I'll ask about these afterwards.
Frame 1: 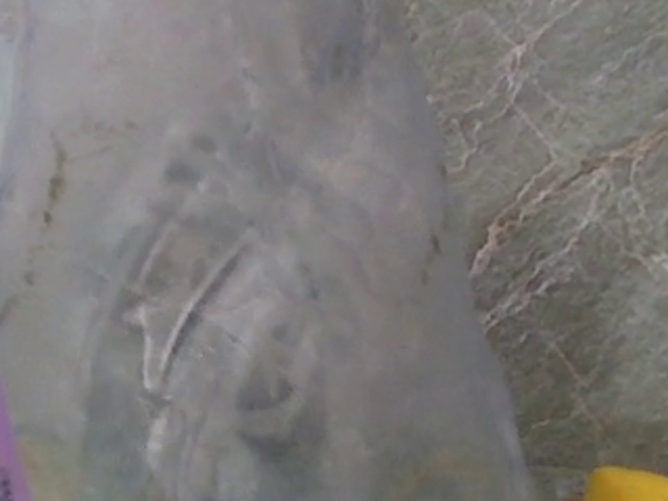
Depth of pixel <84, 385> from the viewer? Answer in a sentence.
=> Pixel <84, 385> sits 6.9 cm from the camera.
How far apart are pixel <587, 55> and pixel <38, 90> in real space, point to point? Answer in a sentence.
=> The distance separating pixel <587, 55> and pixel <38, 90> is roughly 7.4 cm.
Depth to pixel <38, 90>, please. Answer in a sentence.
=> The camera's distance to pixel <38, 90> comes out to 7.4 cm.
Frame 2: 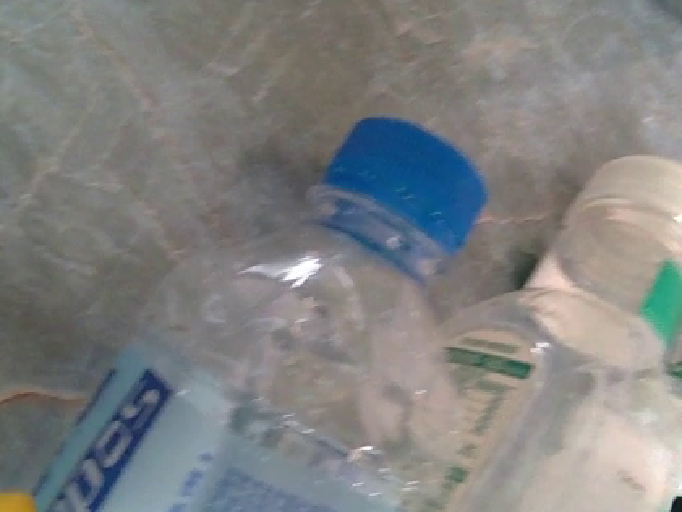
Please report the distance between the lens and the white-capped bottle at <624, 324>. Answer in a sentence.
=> The depth at the white-capped bottle at <624, 324> is 14.8 cm.
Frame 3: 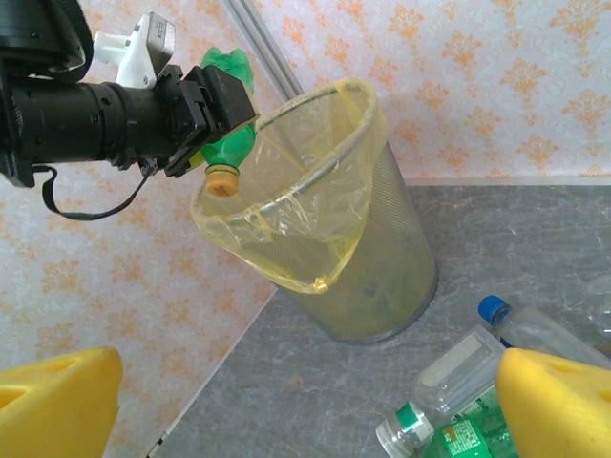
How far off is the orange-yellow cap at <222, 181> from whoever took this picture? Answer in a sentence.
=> The orange-yellow cap at <222, 181> appears at a camera distance of 34.2 cm.
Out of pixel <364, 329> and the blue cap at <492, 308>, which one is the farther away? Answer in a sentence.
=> Of pixel <364, 329> and the blue cap at <492, 308>, the one sitting further away is pixel <364, 329>.
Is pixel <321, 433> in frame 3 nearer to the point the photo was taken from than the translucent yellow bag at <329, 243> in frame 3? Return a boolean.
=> False
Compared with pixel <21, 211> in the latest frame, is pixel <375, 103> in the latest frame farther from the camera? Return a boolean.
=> False
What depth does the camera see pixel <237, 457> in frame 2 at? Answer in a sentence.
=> Judging by eye, pixel <237, 457> in frame 2 is 9.3 cm from the camera.
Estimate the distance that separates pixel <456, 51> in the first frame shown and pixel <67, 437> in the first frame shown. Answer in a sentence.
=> In the real scene, pixel <456, 51> in the first frame shown and pixel <67, 437> in the first frame shown are separated by 7.5 cm, point to point.
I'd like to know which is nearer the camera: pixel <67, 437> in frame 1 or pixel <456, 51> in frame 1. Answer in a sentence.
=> Between pixel <67, 437> in frame 1 and pixel <456, 51> in frame 1, the lens is nearest to pixel <67, 437> in frame 1.
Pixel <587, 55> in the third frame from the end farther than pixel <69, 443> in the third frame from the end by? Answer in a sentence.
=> Taking pixel <69, 443> in the third frame from the end as the reference, pixel <587, 55> in the third frame from the end is farther away by 4.3 cm.
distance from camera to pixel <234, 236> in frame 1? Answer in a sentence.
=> Pixel <234, 236> in frame 1 appears at a camera distance of 7.1 cm.
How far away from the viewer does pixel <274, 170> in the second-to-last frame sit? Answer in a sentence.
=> The picture puts pixel <274, 170> in the second-to-last frame at a depth of 15.0 cm.
